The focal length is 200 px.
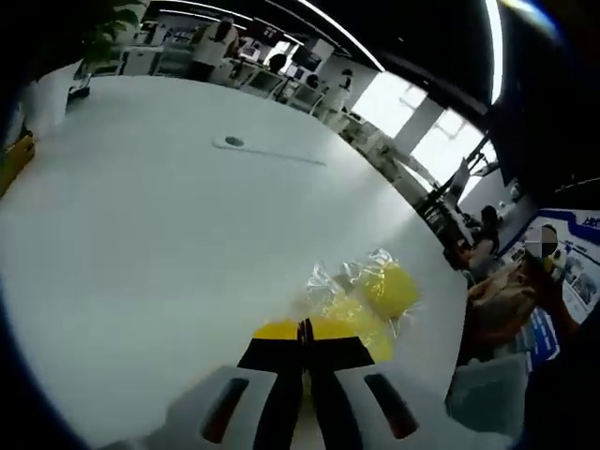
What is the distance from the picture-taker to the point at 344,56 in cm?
456.4

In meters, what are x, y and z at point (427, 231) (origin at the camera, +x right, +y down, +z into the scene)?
(0.464, 0.022, 0.643)

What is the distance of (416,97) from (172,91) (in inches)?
213.67

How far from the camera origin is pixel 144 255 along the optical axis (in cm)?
13.3

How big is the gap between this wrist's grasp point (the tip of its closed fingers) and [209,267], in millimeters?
94

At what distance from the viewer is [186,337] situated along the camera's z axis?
4.42 inches

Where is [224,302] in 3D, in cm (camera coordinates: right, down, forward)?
(-6.8, 6.6, 15.1)

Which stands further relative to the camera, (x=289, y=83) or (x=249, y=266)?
(x=289, y=83)

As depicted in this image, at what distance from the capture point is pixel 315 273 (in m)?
0.23

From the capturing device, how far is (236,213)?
230 mm

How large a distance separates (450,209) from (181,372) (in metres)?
1.03

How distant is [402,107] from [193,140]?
5.40 metres

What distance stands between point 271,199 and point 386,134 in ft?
16.93

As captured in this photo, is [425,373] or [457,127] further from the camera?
[457,127]

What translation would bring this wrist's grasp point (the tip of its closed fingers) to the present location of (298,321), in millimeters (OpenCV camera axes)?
(-2, 41, 49)

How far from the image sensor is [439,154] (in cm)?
363.5

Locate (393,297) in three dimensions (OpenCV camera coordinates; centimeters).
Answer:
(11.3, 9.1, 22.0)

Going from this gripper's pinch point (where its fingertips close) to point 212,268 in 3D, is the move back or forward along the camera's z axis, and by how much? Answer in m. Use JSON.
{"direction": "forward", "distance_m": 0.042}

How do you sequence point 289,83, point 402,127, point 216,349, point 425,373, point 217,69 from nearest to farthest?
point 216,349 → point 425,373 → point 217,69 → point 289,83 → point 402,127

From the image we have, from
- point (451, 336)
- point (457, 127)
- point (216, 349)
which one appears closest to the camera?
point (216, 349)

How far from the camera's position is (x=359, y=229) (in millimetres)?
361

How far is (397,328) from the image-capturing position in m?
0.23

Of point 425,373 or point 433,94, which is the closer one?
point 425,373

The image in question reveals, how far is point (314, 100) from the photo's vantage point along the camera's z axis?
2664mm

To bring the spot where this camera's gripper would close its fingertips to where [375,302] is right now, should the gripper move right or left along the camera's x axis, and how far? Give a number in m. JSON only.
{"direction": "right", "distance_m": 0.093}

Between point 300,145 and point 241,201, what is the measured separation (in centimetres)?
33.8

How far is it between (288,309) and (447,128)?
523.4 cm
